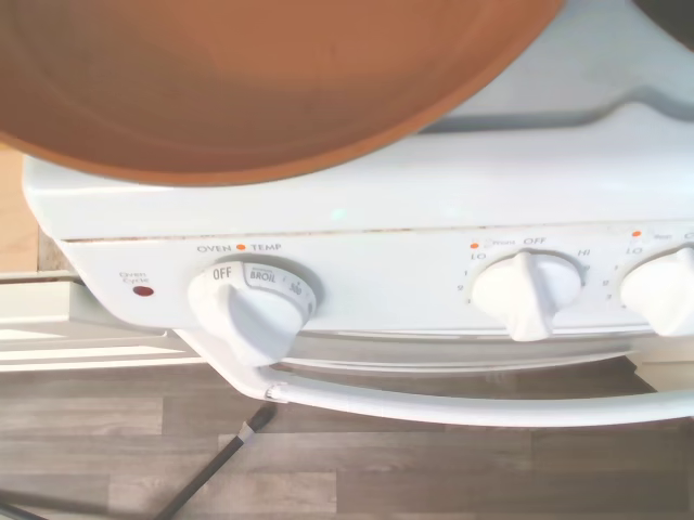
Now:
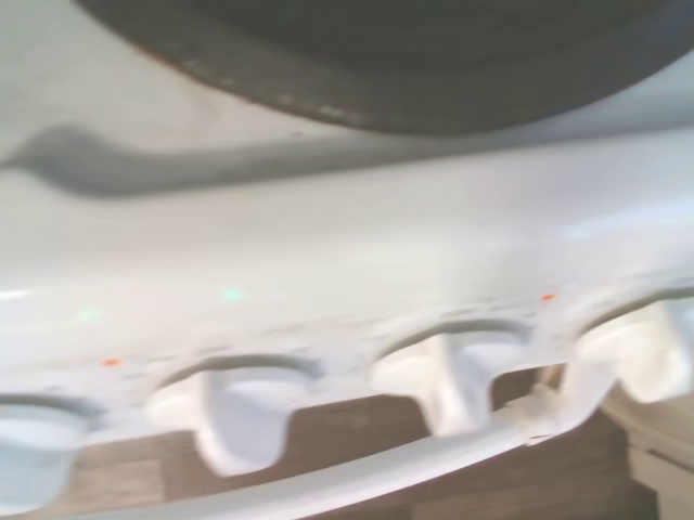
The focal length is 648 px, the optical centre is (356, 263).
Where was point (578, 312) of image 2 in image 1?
out of view
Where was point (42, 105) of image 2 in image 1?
[638, 76]
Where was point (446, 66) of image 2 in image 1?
out of view
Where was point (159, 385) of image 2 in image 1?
[645, 262]
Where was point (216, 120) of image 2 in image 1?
out of view
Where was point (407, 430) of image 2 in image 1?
[567, 482]
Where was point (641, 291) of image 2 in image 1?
out of view
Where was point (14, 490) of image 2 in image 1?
[544, 319]
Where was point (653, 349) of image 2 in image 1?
out of view
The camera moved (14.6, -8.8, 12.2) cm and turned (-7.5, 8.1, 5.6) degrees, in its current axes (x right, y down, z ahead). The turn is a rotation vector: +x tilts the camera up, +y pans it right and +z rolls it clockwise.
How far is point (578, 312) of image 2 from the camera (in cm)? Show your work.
Same point in image 1: out of view, so can't triangulate
Depth ~ 19.8 cm
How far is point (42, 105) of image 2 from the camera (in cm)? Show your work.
Same point in image 1: (638, 76)
Lens distortion: small
Corrected for the turn = (638, 76) rotated by (7.5, -8.1, -5.6) degrees = (522, -31)
Shift in x = 522 - 42 = 480 px
Pixels from centre = 522 - 356 = 166 px
Depth = (focal length * move right - pixels from centre * move ahead) / shift = (648 * 14.6 - 166 * 12.2) / 480 = (9460.8 - 2025.2) / 480 = 7435.6 / 480 = 15.5 cm
